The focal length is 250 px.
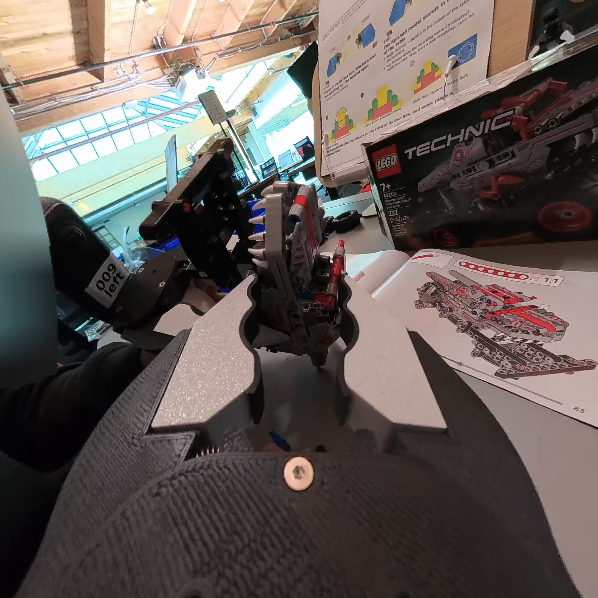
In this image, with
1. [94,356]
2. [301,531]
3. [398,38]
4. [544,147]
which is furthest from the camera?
[398,38]

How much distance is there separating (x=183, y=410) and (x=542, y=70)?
0.977 feet

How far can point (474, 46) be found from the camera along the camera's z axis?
11.36 inches

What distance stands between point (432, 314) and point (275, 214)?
17.5 cm

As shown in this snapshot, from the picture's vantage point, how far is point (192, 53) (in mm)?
4479

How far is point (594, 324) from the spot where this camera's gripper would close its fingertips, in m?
0.193

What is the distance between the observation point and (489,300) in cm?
21.2

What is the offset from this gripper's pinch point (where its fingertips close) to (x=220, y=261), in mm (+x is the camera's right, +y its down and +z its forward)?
(-49, -9, 4)

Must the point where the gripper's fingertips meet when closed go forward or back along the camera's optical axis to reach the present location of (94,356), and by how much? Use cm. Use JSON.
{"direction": "forward", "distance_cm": 13.5}

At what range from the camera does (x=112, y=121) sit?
4.894 m

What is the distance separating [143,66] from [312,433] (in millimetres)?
6368

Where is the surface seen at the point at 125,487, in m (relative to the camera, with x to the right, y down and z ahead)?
(-0.035, 0.038, 0.051)

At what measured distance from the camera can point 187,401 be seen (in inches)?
2.63

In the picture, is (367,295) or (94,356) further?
(94,356)

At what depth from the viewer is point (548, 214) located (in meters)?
0.222

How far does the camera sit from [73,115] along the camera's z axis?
13.157 feet

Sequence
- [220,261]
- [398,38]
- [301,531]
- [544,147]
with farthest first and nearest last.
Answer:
[398,38] → [544,147] → [220,261] → [301,531]

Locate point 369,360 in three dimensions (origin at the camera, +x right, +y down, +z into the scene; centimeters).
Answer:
(2.2, 2.0, 8.0)

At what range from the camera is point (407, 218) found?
31.0cm

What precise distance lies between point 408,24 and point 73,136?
6661 millimetres

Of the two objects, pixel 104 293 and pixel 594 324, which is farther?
pixel 104 293

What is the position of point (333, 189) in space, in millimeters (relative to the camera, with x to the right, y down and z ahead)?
(363, -1155, 2648)

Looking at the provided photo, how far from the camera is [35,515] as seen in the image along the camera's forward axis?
19.6 centimetres

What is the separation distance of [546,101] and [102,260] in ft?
1.158

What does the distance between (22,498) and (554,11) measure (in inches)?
75.24

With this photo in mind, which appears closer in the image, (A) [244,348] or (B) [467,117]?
(A) [244,348]

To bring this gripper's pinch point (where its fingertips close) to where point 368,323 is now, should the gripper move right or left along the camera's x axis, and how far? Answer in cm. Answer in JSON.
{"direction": "right", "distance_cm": 2.6}
